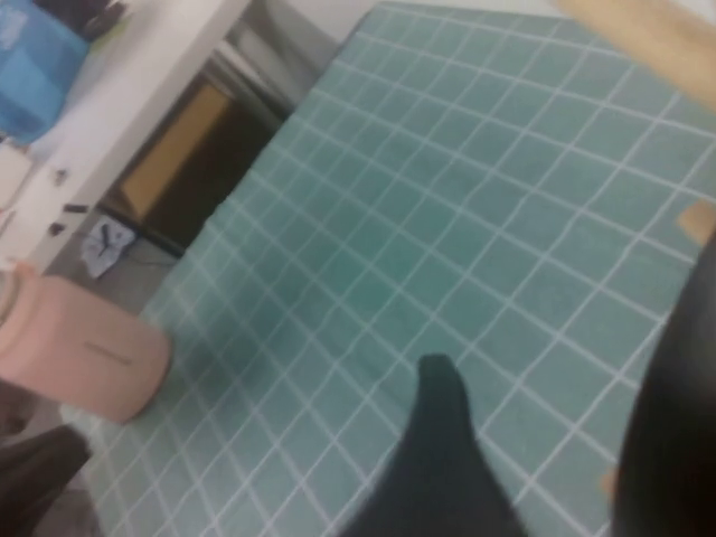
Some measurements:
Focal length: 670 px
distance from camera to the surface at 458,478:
7.6cm
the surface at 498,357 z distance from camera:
38.8cm
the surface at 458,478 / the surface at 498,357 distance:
32.2cm
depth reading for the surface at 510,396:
36.9cm
